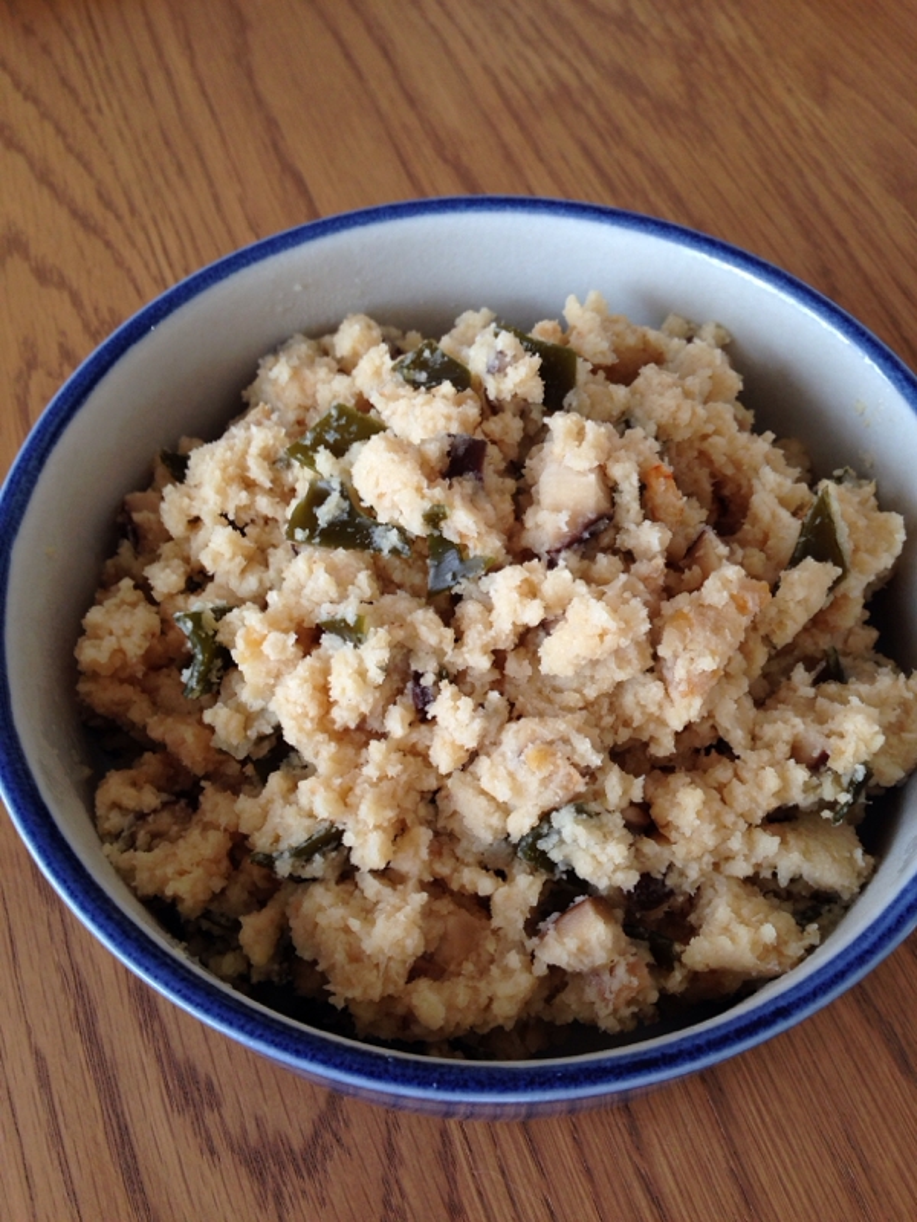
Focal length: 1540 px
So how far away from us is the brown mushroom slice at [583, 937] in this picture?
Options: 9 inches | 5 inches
9 inches
